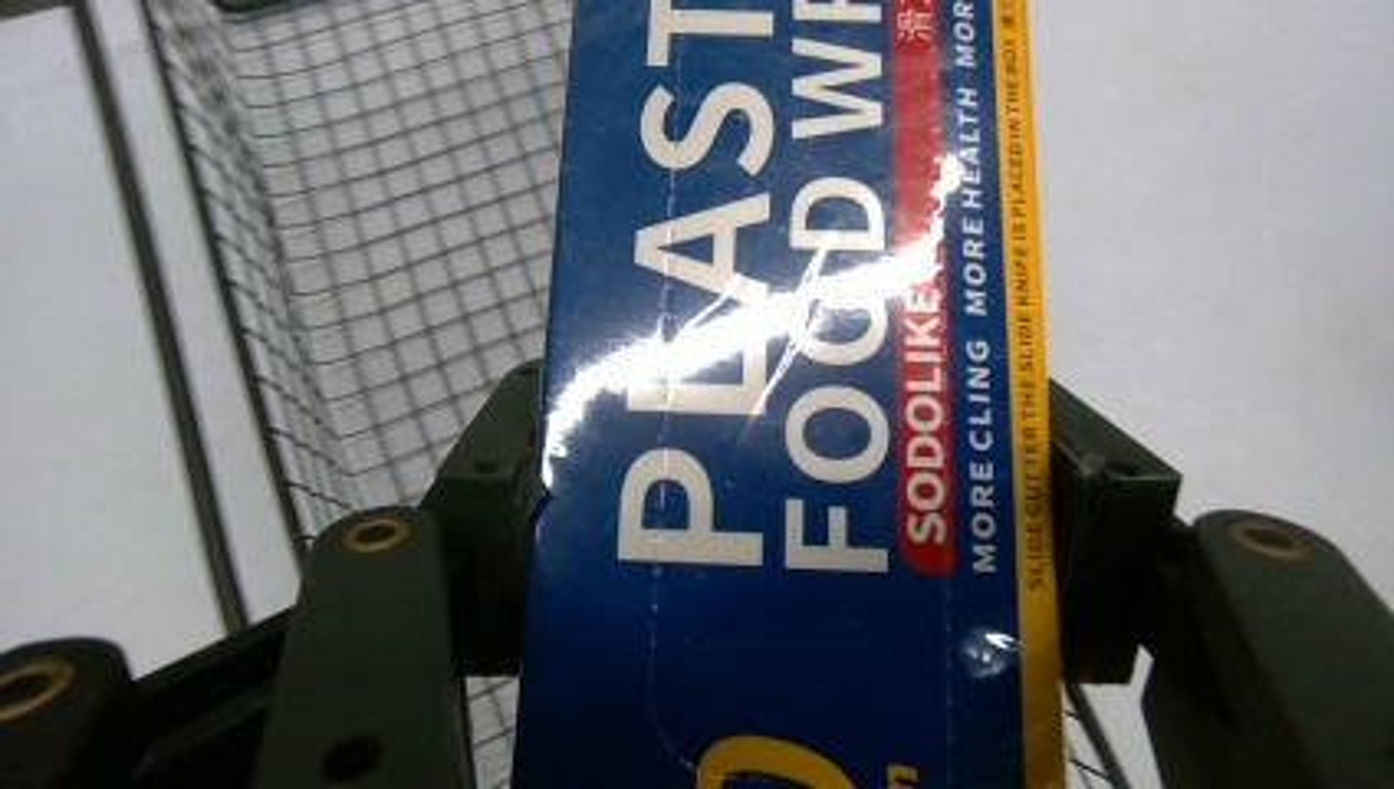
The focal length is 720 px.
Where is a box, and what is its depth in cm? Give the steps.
Location: (790, 583)
Endpoints: (544, 394), (1043, 394)
Apparent span = 1043 - 544 = 499 px
Physical span ≈ 5.6 cm
Distance = focal length × physical span / apparent span = 720 × 5.6 / 499 = 8.1 cm
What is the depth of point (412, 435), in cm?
23.6
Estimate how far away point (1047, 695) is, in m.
0.071
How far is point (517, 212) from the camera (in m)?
0.262
